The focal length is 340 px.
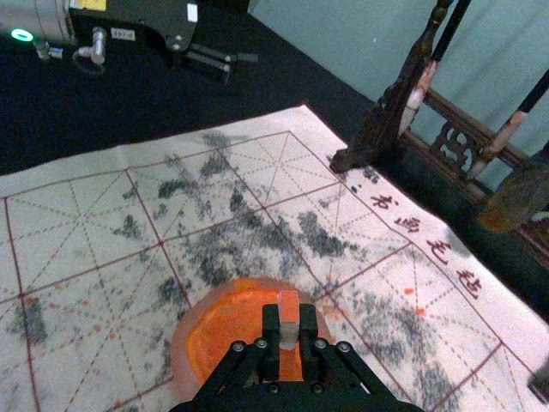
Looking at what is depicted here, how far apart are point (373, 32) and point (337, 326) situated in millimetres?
412

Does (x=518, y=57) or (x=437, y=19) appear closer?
(x=437, y=19)

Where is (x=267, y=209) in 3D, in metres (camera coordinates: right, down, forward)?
(-0.005, 0.003, 0.321)

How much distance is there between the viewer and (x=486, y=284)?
11.55 inches

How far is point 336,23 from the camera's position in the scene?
1.710 ft

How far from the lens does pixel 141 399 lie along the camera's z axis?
0.20 m

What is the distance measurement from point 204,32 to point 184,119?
277mm

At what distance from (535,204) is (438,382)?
13.8 cm

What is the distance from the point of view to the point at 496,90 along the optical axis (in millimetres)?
364

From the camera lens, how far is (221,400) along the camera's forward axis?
4.08 inches

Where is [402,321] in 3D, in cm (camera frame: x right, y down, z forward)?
(9.9, 8.8, 25.6)

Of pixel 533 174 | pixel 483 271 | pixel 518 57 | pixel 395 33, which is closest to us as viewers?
pixel 533 174

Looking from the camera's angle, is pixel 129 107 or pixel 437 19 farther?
pixel 129 107

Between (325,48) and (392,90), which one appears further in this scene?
(325,48)

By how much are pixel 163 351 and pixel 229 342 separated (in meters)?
0.04

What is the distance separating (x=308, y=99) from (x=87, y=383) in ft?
1.35

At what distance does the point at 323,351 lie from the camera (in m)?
0.14

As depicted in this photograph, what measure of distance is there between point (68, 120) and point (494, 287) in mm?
456

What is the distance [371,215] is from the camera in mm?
334

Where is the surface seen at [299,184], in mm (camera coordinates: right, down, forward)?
(28, -22, 351)

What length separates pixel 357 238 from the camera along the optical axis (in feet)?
1.02

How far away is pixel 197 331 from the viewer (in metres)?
0.22

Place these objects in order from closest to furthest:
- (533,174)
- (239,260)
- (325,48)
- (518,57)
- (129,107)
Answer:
(533,174)
(239,260)
(518,57)
(129,107)
(325,48)
